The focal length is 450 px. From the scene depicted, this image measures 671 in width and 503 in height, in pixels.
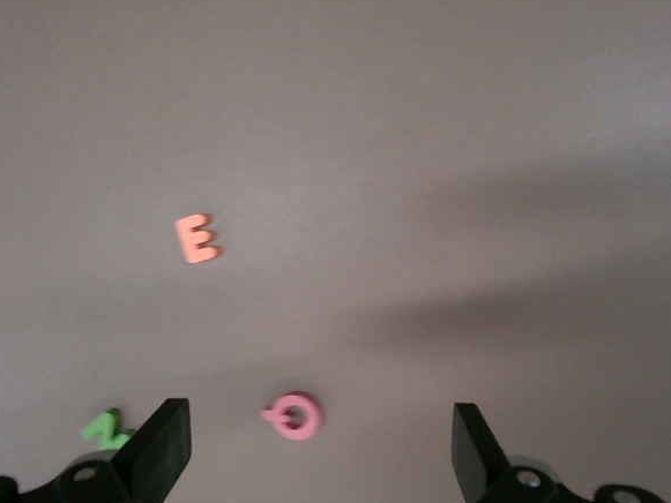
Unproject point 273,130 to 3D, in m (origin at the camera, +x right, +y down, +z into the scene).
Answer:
(-0.041, -0.079, 0.295)

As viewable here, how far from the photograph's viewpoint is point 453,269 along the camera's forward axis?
11.16 inches

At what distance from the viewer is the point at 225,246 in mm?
310

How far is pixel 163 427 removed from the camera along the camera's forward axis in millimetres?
133

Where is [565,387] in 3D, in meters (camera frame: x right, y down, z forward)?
(0.147, 0.087, 0.279)

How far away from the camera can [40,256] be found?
33.9cm

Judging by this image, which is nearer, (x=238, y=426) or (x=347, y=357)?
(x=347, y=357)

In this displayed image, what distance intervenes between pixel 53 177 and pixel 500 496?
35.1cm

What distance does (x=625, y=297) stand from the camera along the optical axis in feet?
0.872

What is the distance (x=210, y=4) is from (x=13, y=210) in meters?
0.211

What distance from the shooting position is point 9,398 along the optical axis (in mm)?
359

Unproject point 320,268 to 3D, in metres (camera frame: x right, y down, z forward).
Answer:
(-0.010, 0.011, 0.299)

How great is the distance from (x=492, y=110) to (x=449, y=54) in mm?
43

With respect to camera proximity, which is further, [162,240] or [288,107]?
[162,240]

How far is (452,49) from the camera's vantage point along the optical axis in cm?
26.9

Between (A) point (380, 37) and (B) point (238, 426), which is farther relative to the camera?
(B) point (238, 426)

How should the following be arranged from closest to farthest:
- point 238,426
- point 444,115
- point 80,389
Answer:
point 444,115
point 238,426
point 80,389

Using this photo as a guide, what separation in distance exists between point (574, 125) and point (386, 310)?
0.161 meters

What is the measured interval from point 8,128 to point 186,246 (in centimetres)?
16.2

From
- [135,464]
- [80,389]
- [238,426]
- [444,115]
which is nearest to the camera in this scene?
[135,464]

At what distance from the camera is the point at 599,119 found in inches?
10.14

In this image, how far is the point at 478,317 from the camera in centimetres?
28.4

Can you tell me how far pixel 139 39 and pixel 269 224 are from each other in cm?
15.3
